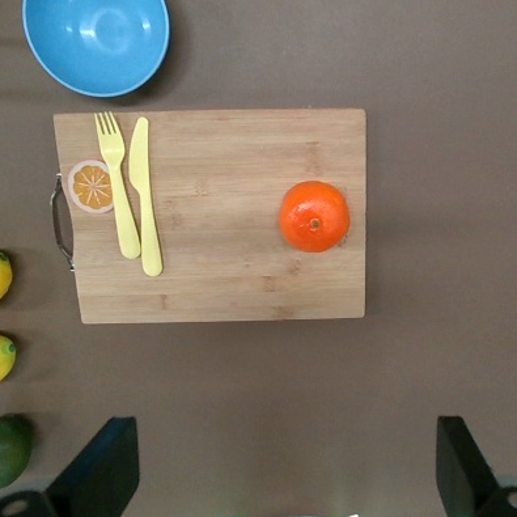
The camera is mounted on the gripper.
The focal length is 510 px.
> The cutting board near (x=225, y=165) is fixed in place; which horizontal direction should the orange near (x=314, y=210) be shifted to reach it?
left
> Is it true that advancing the gripper 200 mm would make its fingertips overshoot the orange near (x=314, y=210)?
no
> Answer right or left: which side of the gripper is the yellow knife near (x=138, y=161) on in the image?
left
